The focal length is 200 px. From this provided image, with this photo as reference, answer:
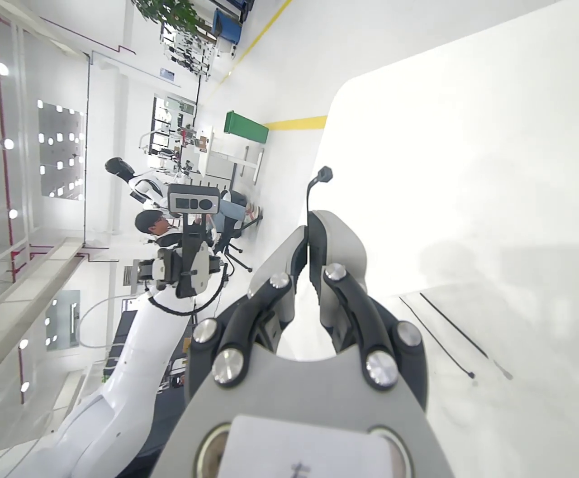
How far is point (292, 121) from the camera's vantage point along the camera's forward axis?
2022mm

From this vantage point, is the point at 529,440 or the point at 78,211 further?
the point at 78,211

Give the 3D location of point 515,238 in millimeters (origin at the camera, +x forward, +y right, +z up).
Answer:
(190, 197, -14)

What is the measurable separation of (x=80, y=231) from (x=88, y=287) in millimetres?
1577

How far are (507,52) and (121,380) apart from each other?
0.697 m

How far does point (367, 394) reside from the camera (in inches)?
2.05

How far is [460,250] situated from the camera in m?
0.225

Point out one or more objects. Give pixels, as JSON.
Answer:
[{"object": "zip tie", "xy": [324, 174]}]

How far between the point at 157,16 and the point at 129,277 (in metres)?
6.483

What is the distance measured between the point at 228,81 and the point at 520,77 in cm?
576.6

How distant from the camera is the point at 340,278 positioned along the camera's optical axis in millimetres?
83

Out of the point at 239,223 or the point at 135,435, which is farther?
the point at 239,223

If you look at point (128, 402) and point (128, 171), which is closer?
point (128, 402)

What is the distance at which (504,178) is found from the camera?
7.96 inches

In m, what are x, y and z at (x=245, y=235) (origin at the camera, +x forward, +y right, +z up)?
(2.728, -0.830, -0.164)

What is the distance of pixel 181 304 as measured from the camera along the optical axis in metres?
0.345

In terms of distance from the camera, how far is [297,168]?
6.038 feet

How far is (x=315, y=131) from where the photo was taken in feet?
5.482
